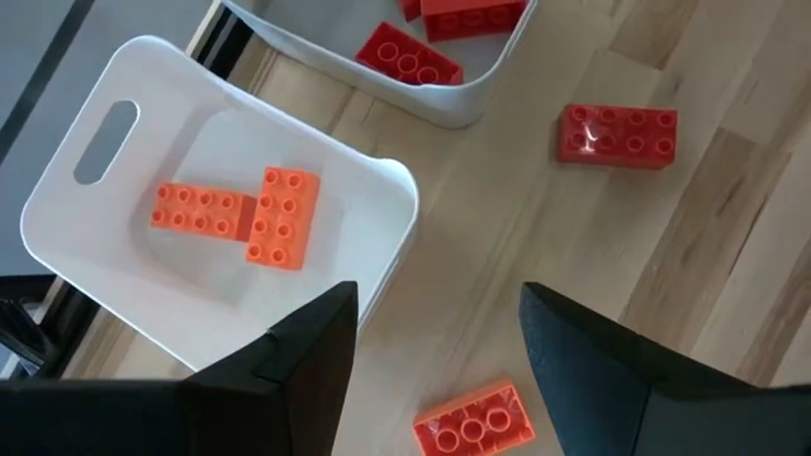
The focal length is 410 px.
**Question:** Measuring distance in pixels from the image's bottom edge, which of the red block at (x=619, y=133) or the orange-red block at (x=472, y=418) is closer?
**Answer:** The orange-red block.

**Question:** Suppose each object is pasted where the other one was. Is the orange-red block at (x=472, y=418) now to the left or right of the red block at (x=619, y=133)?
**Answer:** Right.

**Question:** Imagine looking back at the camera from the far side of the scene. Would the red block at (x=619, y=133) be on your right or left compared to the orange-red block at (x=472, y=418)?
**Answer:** Left.

